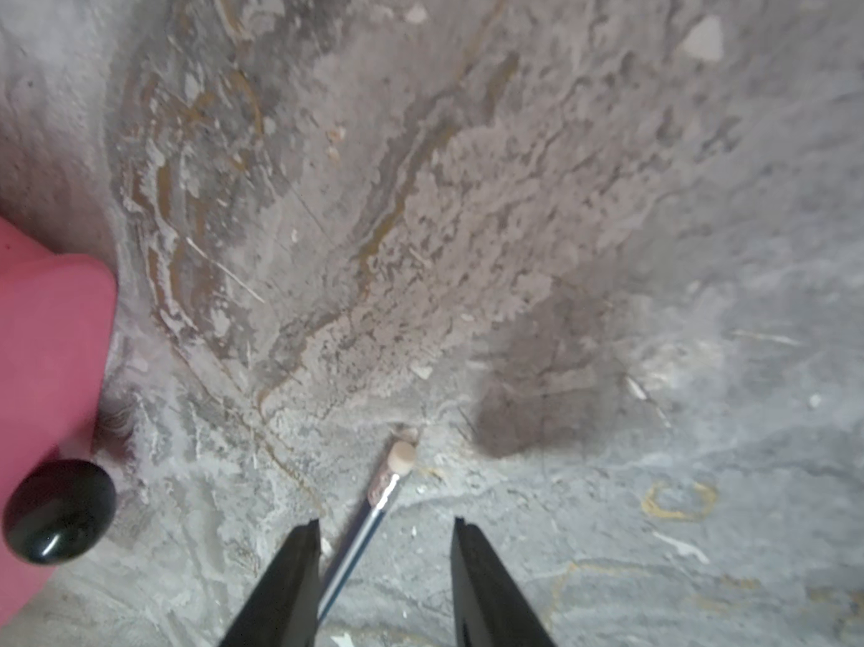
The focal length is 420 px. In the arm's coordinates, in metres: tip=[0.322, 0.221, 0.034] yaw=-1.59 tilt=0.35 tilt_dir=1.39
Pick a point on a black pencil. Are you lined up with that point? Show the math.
Black pencil: pixel (380, 502)
Going straight down, the gripper lands at: (422, 468)
Gap right in the picture: about -0.013 m
Gap up in the picture: about -0.016 m
Picture right, in the arm's axes = (cos(yaw), sin(yaw)) = (cos(-1.59), sin(-1.59)) = (-0.019, -1.000)
Picture up, in the arm's axes = (-sin(yaw), cos(yaw)) = (1.000, -0.019)
Move = gap right * picture right + gap up * picture up = -0.013 * (-0.019, -1.000) + (-0.016) * (1.000, -0.019) = (-0.016, 0.013) m
Target = tip + move = (0.322, 0.221) + (-0.016, 0.013) = (0.306, 0.234) m
Distance to move = sqrt((-0.016)^2 + 0.013^2) = 0.021 m
Lined up (within 0.02 m)? 0.021 >= 0.02, so no
